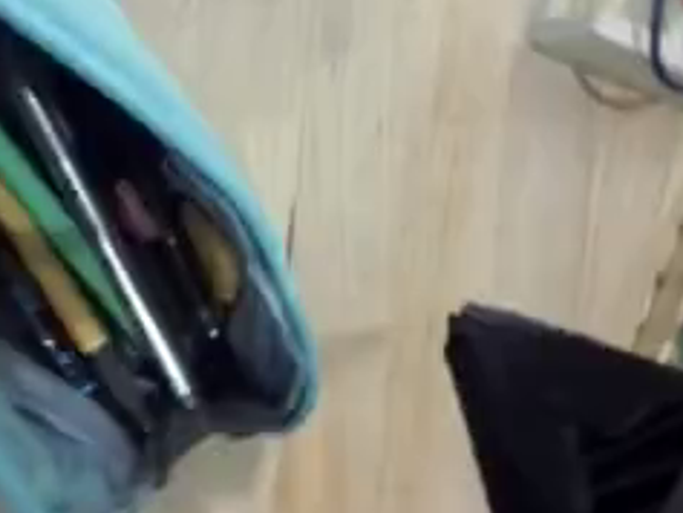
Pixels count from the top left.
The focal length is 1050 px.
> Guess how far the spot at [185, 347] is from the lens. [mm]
Roughly 362 mm from the viewpoint.
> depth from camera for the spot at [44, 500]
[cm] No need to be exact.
Approximately 30 cm.
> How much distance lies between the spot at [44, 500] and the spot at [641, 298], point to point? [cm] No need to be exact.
29 cm
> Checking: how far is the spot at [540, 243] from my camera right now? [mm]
It's 460 mm away.
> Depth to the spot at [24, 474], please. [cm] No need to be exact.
I'd say 29 cm.
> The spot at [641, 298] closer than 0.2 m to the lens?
No.
